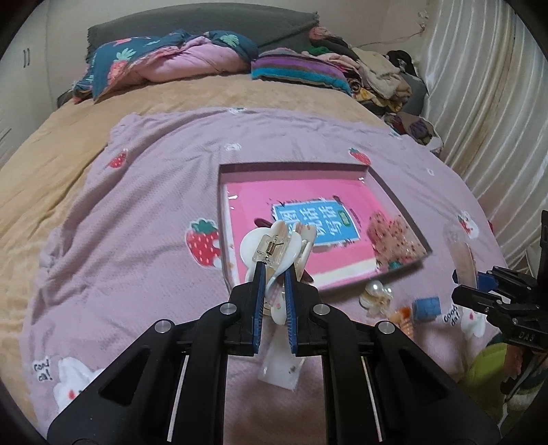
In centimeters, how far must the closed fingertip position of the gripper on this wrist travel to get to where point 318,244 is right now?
17.0

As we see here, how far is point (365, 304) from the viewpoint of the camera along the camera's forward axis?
0.229 metres

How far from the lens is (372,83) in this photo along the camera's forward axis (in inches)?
52.55

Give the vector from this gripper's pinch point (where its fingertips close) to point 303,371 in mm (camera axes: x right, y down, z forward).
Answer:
(32, 124, 45)

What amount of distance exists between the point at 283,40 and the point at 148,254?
2.026 meters

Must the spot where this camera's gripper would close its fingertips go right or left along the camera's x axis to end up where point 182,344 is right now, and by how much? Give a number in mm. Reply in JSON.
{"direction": "left", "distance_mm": 33}

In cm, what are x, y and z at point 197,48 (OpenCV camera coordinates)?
(-42.7, -95.2, 83.3)

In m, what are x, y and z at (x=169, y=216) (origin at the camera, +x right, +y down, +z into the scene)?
(-0.148, -0.003, 0.275)

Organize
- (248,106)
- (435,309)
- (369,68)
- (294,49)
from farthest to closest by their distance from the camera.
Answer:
1. (294,49)
2. (369,68)
3. (248,106)
4. (435,309)

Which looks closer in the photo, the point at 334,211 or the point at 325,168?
the point at 334,211

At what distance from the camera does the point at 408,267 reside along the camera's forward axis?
0.907ft

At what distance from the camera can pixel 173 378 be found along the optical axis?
50mm

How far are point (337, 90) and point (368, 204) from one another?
1032 mm

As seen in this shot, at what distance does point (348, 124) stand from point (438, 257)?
0.514 m

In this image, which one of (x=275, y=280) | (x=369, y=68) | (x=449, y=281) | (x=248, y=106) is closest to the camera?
(x=275, y=280)

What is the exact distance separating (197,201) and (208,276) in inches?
4.86

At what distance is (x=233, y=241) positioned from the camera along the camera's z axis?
275 mm

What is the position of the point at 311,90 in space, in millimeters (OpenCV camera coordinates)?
(198, -666, 939)

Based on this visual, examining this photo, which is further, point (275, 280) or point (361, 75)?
point (361, 75)

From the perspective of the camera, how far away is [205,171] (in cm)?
35.3

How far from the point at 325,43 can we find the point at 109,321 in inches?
81.07

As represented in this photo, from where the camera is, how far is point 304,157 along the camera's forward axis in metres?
0.432

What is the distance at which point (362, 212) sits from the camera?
349mm

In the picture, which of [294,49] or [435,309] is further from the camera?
[294,49]

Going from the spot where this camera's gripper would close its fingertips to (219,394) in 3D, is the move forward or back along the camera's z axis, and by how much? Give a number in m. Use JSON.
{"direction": "back", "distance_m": 0.089}

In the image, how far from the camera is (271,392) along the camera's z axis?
156mm

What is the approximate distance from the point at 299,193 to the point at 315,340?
0.312 meters
